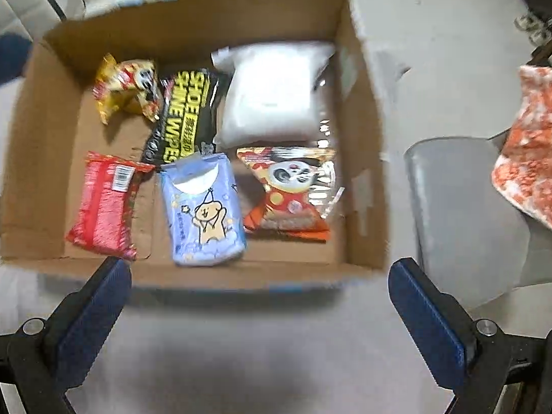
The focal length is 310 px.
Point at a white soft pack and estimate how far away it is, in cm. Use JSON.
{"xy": [277, 93], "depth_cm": 27.6}
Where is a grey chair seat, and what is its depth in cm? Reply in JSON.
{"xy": [464, 207], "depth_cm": 58.1}
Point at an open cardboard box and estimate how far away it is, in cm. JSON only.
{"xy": [24, 151], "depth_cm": 25.1}
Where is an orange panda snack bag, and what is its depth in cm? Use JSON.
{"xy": [292, 192], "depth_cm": 25.8}
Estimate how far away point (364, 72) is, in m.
0.242
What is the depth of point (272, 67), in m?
0.282
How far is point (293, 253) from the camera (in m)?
0.295
